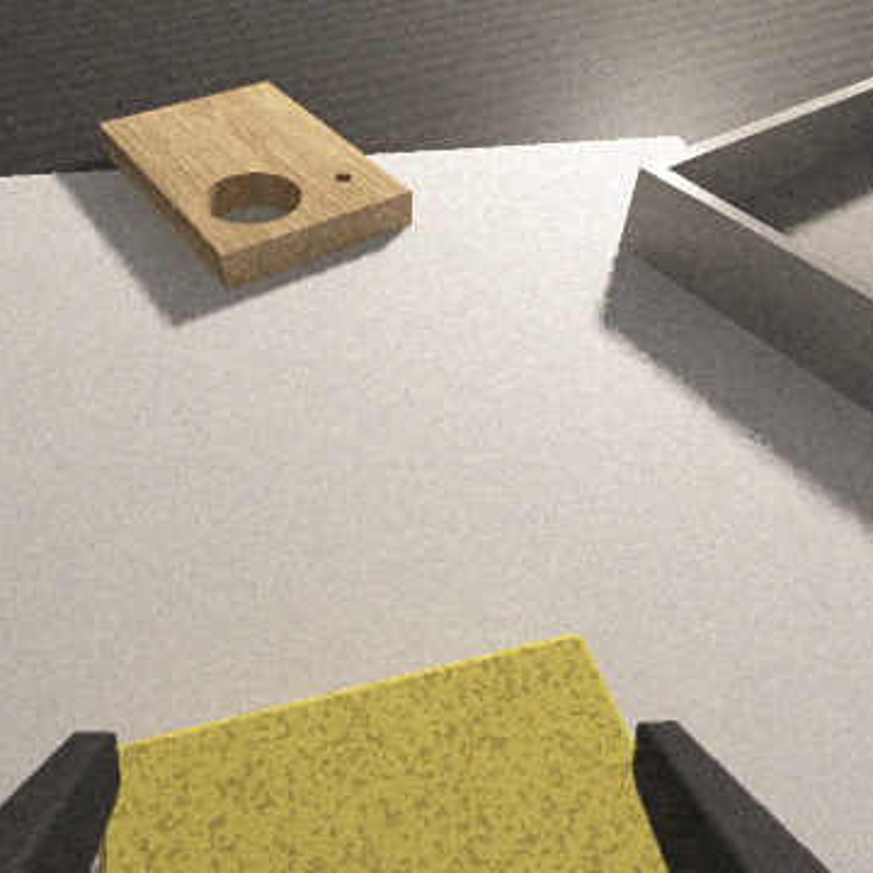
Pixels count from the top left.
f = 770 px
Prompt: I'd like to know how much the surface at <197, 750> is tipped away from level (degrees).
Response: 0 degrees

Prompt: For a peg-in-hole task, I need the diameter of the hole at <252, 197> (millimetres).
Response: 43 mm

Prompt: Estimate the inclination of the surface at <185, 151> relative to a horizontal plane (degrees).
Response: 0 degrees

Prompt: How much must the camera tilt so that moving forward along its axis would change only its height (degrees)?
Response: 43 degrees

